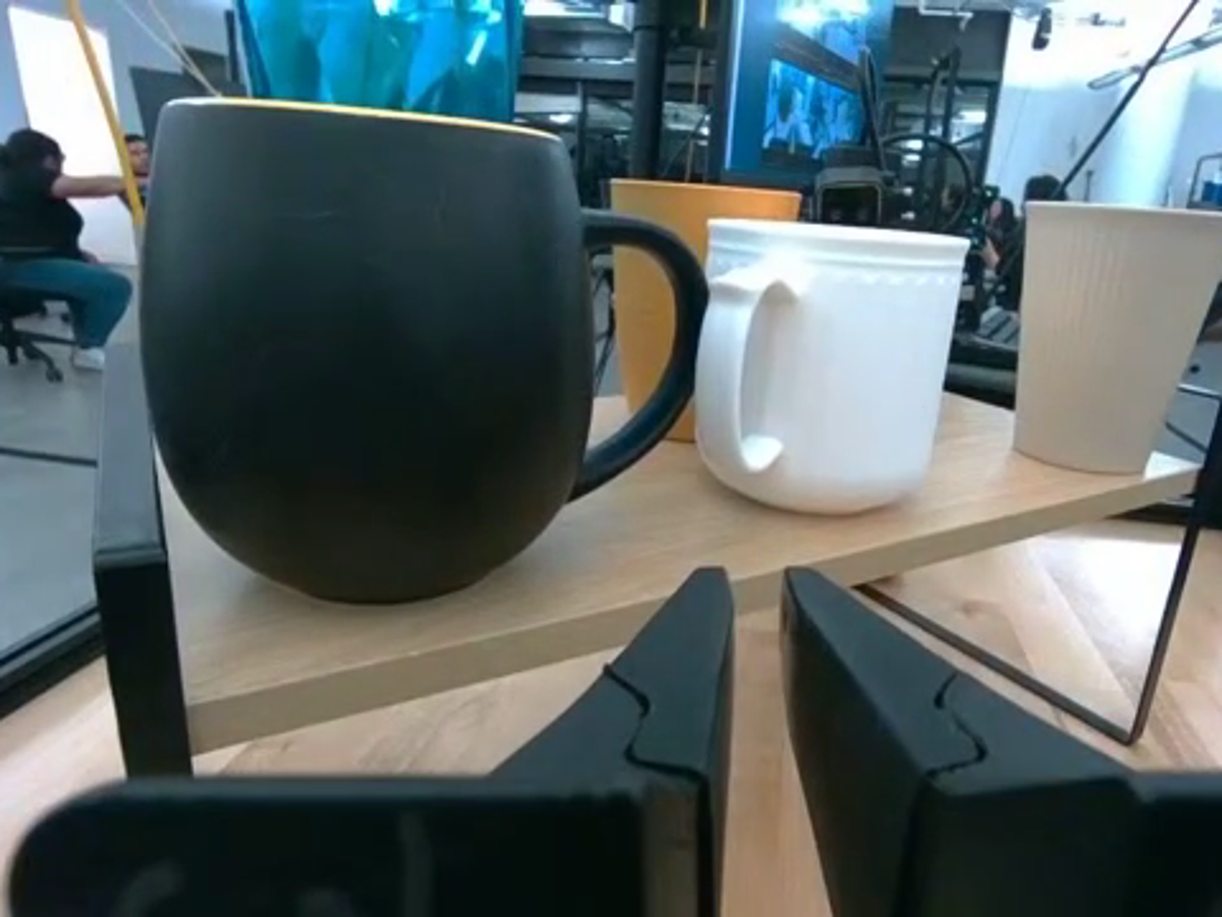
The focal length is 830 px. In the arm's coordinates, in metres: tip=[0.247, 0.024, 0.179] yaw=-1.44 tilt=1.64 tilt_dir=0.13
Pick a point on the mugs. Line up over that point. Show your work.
Mugs: pixel (838, 383)
Spot straight below the gripper: below the picture
Error right in the picture ≈ 0.034 m
Error up in the picture ≈ 0.138 m
Picture right, in the arm's axes = (cos(yaw), sin(yaw)) = (cos(-1.44), sin(-1.44)) = (0.130, -0.991)
Picture up, in the arm's axes = (-sin(yaw), cos(yaw)) = (0.991, 0.130)
Move = error right * picture right + error up * picture up = 0.034 * (0.130, -0.991) + 0.138 * (0.991, 0.130) = (0.141, -0.016) m
Goal = tip + move = (0.247, 0.024) + (0.141, -0.016) = (0.388, 0.008) m
Length of the move = sqrt(0.141^2 + (-0.016)^2) = 0.142 m
Lined up already (within 0.02 m)? 0.142 >= 0.02, so no
